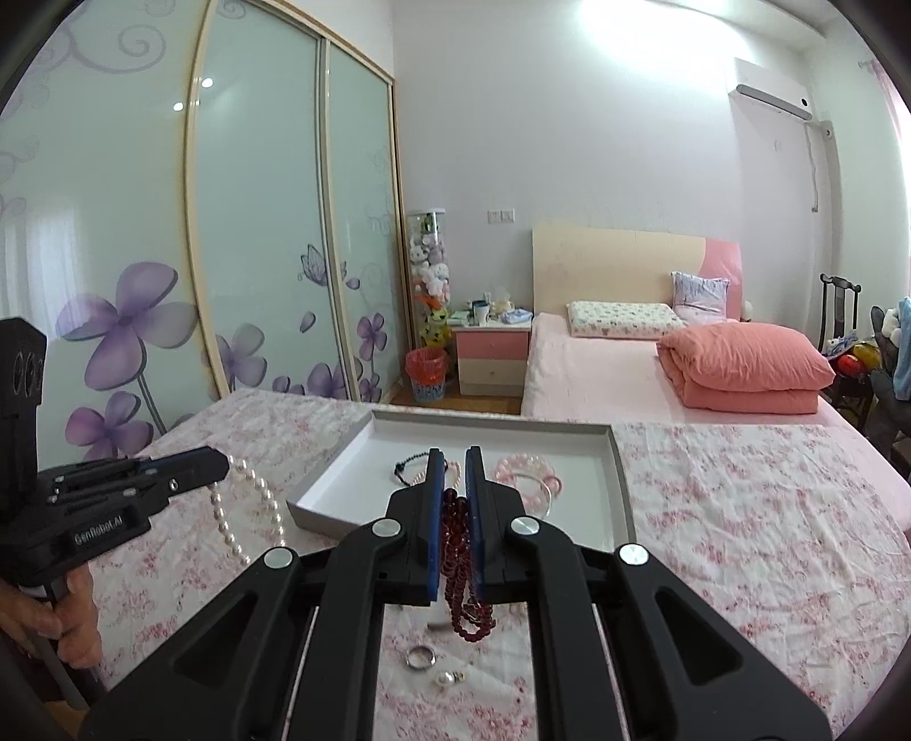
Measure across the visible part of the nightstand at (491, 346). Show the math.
Real size ≈ 46.1 cm
Edges: (491, 320), (491, 395)
Apparent size = 395 - 320 = 75 px
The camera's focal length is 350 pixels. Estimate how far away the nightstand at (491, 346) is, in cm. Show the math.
Distance = focal length · real size / apparent size = 350 · 46.1 / 75 = 215.1 cm
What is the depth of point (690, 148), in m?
1.558
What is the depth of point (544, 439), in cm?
42.0
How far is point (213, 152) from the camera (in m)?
0.784
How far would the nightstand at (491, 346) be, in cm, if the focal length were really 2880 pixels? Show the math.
Distance = focal length · real size / apparent size = 2880 · 46.1 / 75 = 1770.2 cm
